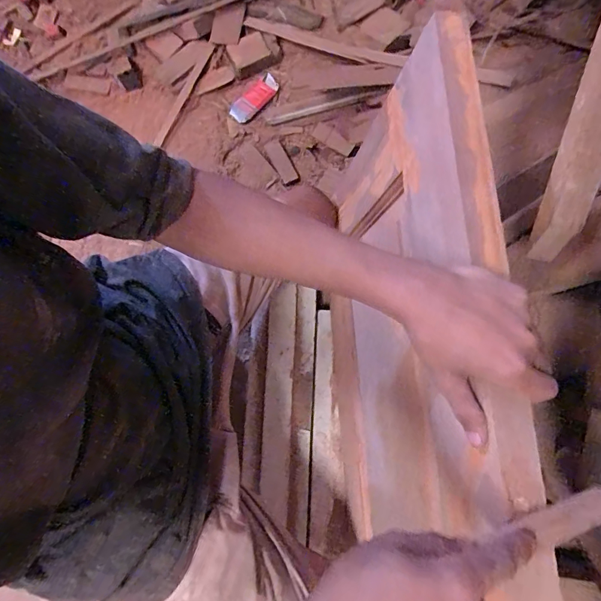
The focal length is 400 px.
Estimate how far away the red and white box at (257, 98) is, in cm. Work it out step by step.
Edge pixels: (233, 119), (274, 78)
Real size ≈ 13.6 cm
Apparent size = √((274 - 233)² + (119 - 78)²) = 58 px
Distance = focal length · real size / apparent size = 400 · 13.6 / 58 = 93.8 cm
